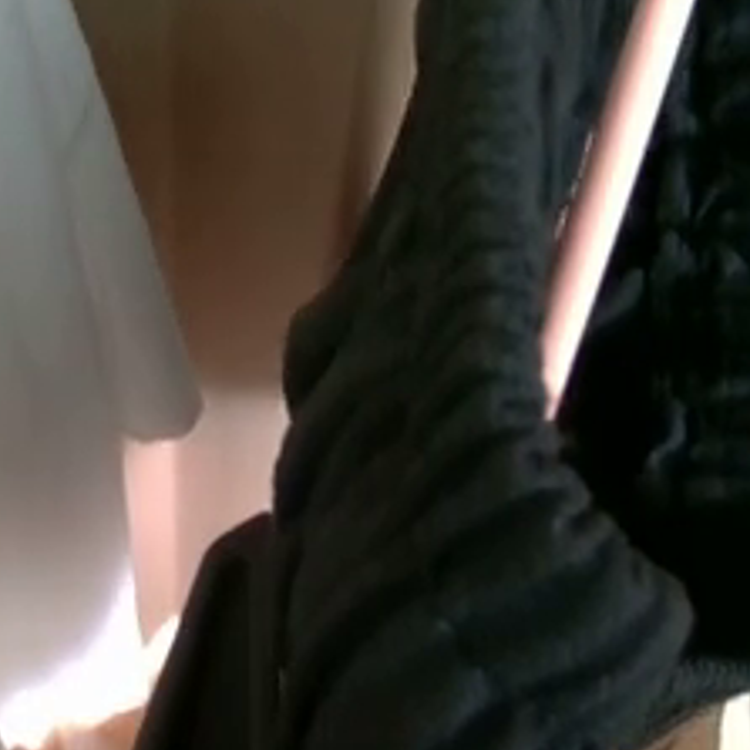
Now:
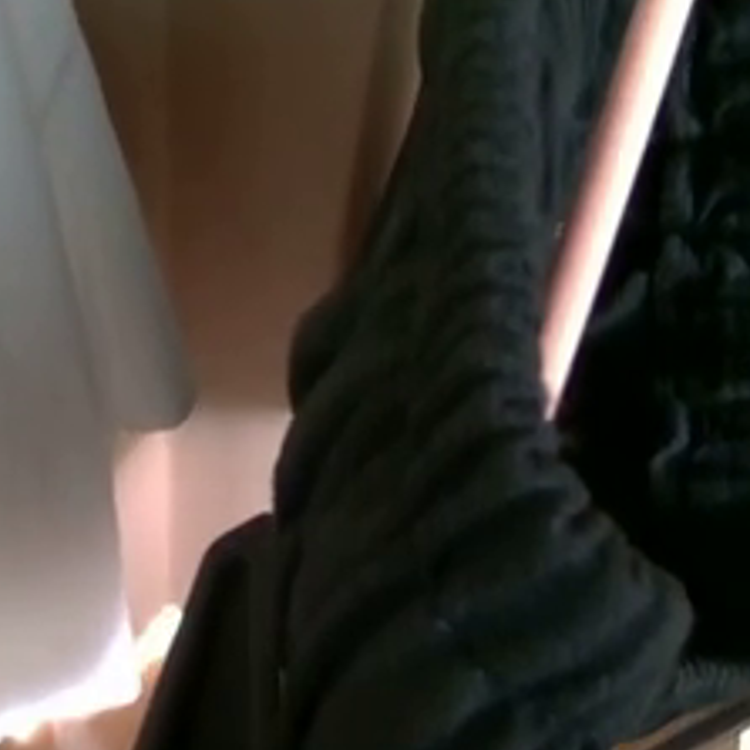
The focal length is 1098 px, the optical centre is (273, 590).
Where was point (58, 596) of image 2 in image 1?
[75, 596]
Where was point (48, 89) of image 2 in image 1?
[75, 131]
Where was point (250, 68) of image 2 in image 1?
[249, 108]
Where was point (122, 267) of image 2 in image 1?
[137, 288]
